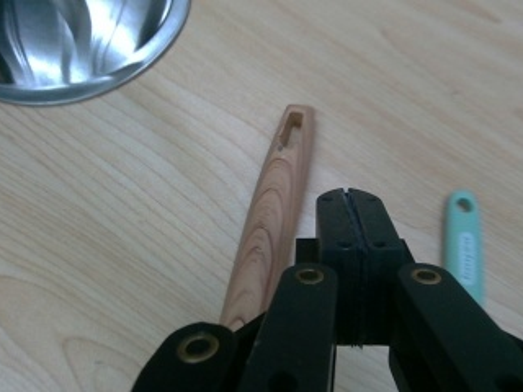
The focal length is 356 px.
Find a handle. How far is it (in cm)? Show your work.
Location: (268, 214)
Endpoints: (249, 212), (297, 225)
Size in pixels = sqrt((297 - 249)^2 + (225 - 212)^2) = 50 px
Physical size ≈ 2.3 cm
Distance from the camera = focal length * physical size / size in pixels = 356 * 2.3 / 50 = 16.4 cm
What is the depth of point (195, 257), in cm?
16.7
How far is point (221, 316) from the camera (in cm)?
15.7
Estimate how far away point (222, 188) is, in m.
0.178
